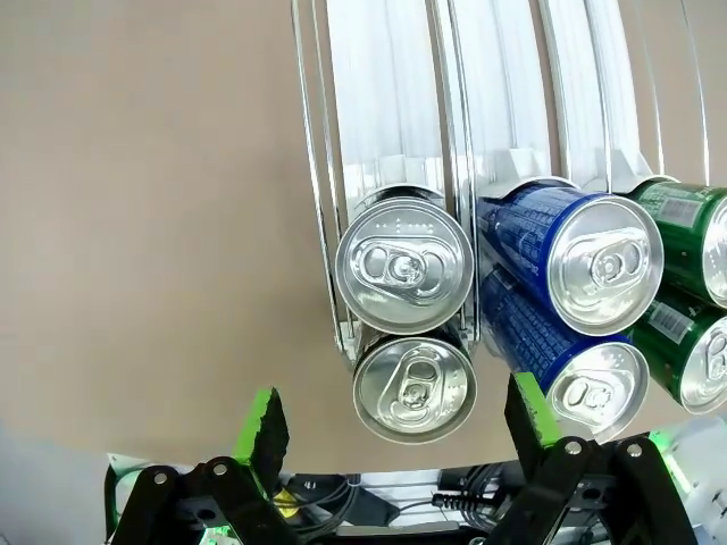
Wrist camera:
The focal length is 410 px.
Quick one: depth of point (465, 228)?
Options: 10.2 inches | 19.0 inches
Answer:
10.2 inches
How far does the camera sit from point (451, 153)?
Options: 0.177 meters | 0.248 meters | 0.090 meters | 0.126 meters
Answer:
0.248 meters
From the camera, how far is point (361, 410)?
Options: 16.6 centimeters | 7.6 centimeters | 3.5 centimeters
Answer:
16.6 centimeters
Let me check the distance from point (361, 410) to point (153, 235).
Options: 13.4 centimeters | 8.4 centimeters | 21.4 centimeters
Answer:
21.4 centimeters
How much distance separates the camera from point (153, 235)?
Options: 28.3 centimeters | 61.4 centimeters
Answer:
28.3 centimeters
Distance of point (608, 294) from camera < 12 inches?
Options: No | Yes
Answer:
Yes
